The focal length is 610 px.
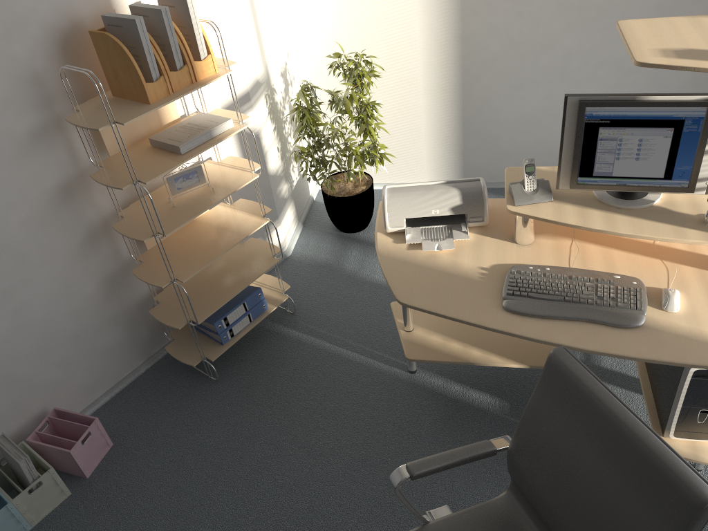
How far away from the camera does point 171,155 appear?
2546 mm

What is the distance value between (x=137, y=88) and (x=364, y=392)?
64.3 inches

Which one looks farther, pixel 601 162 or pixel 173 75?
pixel 173 75

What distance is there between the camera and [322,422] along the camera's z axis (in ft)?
9.10

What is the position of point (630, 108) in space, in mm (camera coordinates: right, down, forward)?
(939, -533, 2078)

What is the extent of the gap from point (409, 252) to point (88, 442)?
162cm

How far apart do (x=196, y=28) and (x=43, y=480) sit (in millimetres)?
1922

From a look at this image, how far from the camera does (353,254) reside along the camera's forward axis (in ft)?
12.3

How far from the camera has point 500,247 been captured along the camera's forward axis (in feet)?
7.99

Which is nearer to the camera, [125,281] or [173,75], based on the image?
[173,75]

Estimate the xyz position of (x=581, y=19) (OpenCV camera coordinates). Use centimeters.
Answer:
(127, -138, 343)

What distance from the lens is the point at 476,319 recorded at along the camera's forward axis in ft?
6.99

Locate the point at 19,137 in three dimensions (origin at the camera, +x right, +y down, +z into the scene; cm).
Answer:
(-129, -49, 235)

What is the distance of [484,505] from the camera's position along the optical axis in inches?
72.2

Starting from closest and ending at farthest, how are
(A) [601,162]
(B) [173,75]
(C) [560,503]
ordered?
(C) [560,503] → (A) [601,162] → (B) [173,75]

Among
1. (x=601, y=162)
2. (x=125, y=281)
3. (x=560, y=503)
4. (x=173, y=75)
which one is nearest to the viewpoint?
(x=560, y=503)

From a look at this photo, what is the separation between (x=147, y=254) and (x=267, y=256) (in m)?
0.60

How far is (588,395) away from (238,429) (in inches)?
70.2

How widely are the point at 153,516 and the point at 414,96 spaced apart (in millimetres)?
2789

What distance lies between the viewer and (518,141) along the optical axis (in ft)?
13.0

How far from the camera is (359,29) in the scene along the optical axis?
3693 millimetres

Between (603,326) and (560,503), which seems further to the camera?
(603,326)

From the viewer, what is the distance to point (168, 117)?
278 centimetres
